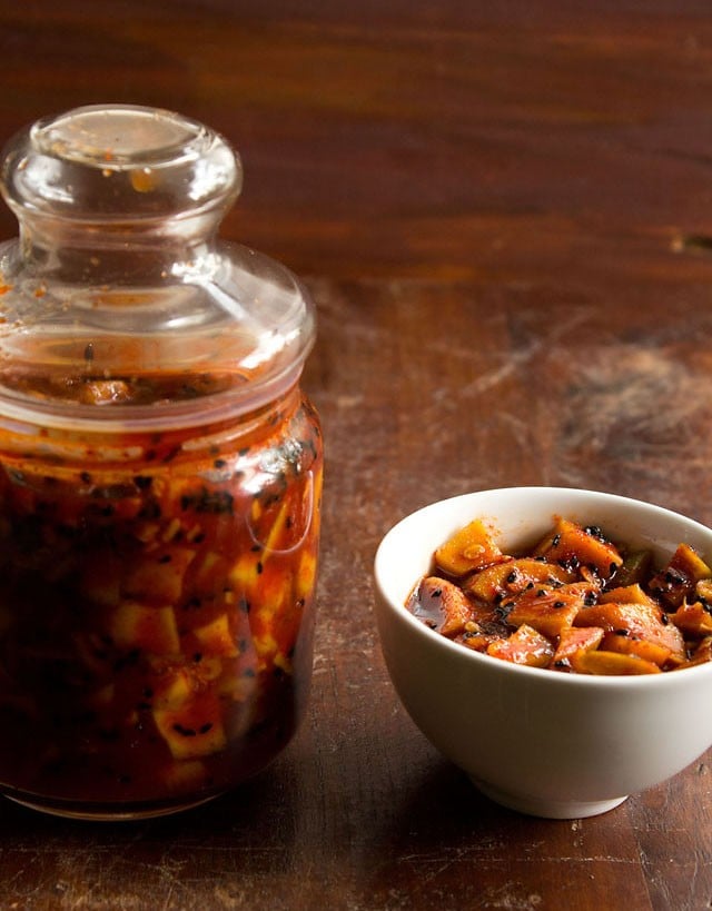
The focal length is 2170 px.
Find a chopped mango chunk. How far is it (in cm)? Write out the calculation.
Pixel: (514, 577)
Edges: (463, 586), (573, 573)
Span in the image = sqrt((573 - 463)**2 + (586 - 573)**2) = 111 px
Real span ~ 3.2 cm
Distance from the camera = focal length * real span / span in the image = 2170 * 3.2 / 111 = 62.6 cm
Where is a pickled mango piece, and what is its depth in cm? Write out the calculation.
Pixel: (635, 624)
Edges: (583, 609), (683, 640)
Span in the image = sqrt((683 - 583)**2 + (640 - 609)**2) = 105 px
Real span ~ 2.9 cm
Distance from the camera = focal length * real span / span in the image = 2170 * 2.9 / 105 = 59.9 cm
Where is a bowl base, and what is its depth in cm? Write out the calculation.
Pixel: (547, 804)
Edges: (475, 786), (619, 805)
Span in the image = sqrt((619 - 475)**2 + (805 - 786)**2) = 145 px
Real span ~ 4.1 cm
Distance from the camera = focal length * real span / span in the image = 2170 * 4.1 / 145 = 61.4 cm
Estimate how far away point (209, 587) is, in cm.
57.0
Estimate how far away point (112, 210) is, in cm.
55.9
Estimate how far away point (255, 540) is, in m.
0.58
